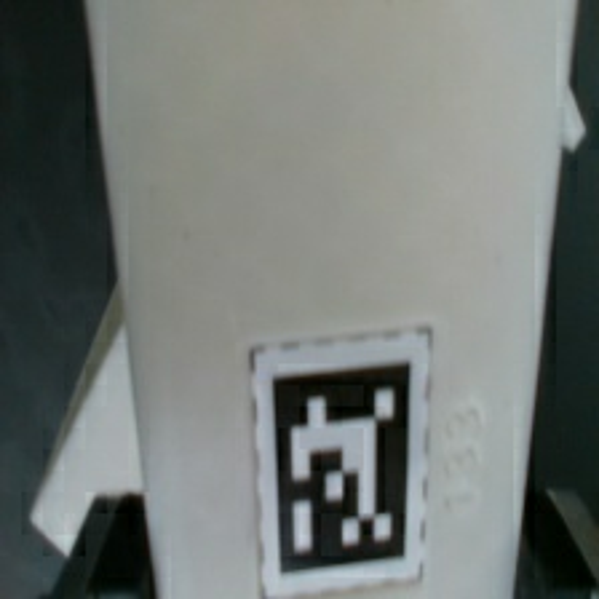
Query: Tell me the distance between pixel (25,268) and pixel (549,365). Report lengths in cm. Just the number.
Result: 30.3
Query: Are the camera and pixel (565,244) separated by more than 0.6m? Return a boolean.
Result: false
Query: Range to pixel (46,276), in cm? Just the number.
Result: 22.1
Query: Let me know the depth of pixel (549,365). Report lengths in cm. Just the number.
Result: 26.6
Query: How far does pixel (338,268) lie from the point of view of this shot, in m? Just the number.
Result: 0.060
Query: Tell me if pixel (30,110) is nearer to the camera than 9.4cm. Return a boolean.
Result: false
